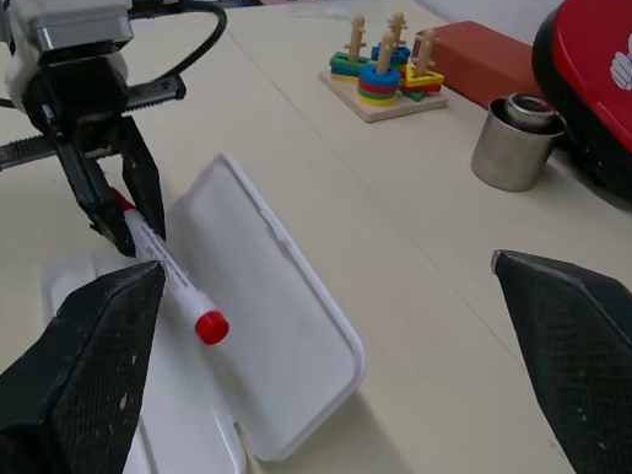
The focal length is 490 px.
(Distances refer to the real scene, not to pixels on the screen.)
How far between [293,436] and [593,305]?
0.682 ft

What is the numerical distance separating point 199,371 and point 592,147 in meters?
0.417

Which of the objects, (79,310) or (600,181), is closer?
(79,310)

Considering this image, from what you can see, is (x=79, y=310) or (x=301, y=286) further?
(x=301, y=286)

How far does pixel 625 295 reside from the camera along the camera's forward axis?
75 mm

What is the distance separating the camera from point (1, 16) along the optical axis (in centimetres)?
26.1

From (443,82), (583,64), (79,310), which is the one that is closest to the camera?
(79,310)

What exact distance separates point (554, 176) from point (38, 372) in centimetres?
54.5

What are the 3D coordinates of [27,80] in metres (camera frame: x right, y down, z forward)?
(-0.150, -0.081, 0.238)

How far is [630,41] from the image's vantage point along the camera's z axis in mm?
495

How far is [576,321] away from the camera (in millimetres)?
78

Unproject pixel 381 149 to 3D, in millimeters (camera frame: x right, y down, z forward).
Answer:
(69, -94, 517)

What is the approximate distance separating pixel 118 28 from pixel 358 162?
1.047 feet

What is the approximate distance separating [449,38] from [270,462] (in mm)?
582

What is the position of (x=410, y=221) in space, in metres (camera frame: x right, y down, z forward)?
(0.083, -0.014, 0.436)

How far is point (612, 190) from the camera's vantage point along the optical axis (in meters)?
0.504

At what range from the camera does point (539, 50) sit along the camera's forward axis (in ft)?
1.664

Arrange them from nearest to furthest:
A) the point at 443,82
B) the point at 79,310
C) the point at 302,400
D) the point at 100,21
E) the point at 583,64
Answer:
the point at 79,310 < the point at 100,21 < the point at 302,400 < the point at 583,64 < the point at 443,82

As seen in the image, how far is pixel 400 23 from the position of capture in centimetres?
58.5

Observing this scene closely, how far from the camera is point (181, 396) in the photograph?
0.283m

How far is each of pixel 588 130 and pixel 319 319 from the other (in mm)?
367

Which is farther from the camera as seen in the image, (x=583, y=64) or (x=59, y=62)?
(x=583, y=64)

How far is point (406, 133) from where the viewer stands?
0.549m
